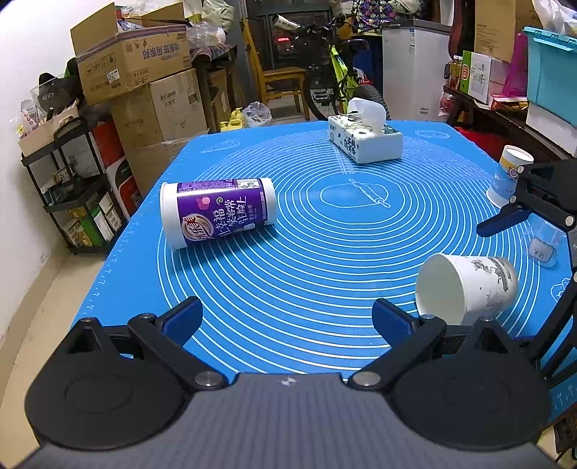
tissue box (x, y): (x=364, y=141)
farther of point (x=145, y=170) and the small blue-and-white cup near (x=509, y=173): Point (x=145, y=170).
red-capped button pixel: No red-capped button in this image.
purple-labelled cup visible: Yes.
